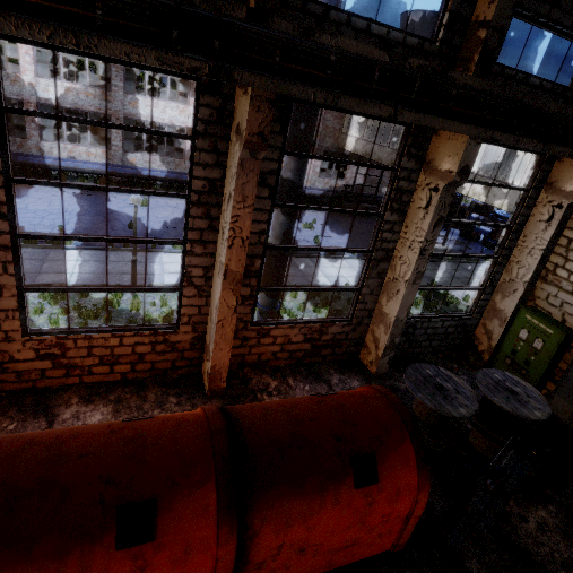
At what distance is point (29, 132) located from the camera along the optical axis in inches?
819

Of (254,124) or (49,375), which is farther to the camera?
(49,375)

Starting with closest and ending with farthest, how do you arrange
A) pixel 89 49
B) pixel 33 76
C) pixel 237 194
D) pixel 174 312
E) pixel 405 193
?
pixel 89 49 < pixel 237 194 < pixel 405 193 < pixel 174 312 < pixel 33 76

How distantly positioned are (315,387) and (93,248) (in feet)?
35.3

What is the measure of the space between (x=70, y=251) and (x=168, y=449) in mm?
12135

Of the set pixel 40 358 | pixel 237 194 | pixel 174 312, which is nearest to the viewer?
pixel 237 194

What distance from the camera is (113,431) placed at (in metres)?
4.87

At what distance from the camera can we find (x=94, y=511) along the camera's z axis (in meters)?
4.12

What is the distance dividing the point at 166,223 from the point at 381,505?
54.2 feet

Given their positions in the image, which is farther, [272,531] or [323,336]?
[323,336]

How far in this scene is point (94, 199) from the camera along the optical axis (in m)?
19.7

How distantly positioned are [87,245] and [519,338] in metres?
15.8

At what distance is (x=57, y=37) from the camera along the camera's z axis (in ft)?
14.1

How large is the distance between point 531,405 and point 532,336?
9.04 feet

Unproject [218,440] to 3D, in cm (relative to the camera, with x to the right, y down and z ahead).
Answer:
(-89, 200, 492)

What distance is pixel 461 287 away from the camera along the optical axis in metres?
10.8

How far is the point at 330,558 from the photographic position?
5639 mm

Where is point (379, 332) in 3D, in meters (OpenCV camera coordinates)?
(2.49, 1.21, 9.77)

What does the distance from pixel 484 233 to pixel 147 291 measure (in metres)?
26.6

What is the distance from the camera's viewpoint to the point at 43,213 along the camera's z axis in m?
16.8

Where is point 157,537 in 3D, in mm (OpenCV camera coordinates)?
(-1437, 2783, 4270)

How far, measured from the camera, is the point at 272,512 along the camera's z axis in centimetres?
479

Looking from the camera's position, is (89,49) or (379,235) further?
(379,235)
